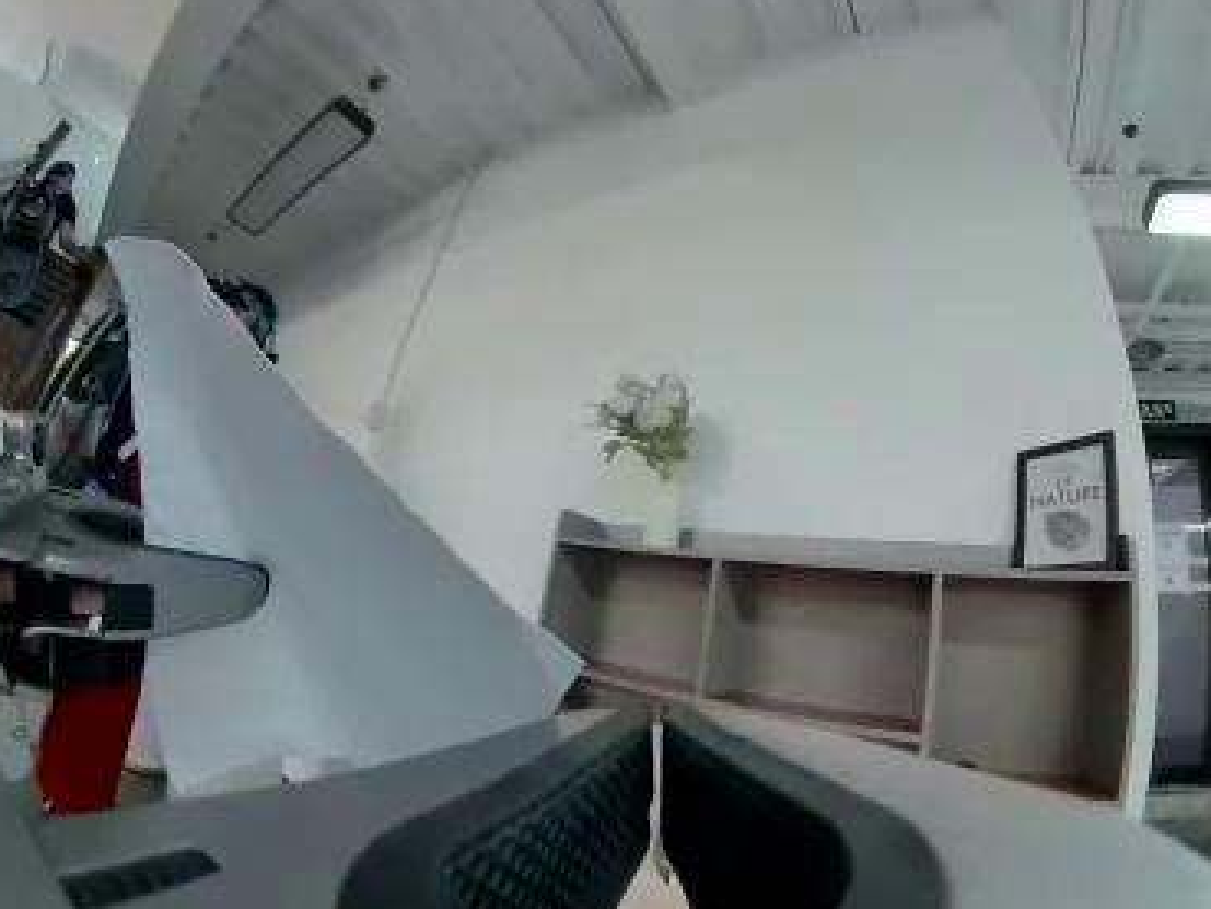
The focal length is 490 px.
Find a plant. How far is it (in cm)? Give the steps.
Position in the image: (641, 415)
Edges: (598, 428), (690, 428)
Size in the image = 690 - 598 = 92 px
Physical size ~ 17.0 cm
Depth = focal length * physical size / size in the image = 490 * 17.0 / 92 = 90.5 cm
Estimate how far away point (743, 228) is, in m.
1.176
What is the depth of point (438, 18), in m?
1.429
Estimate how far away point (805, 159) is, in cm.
118.0
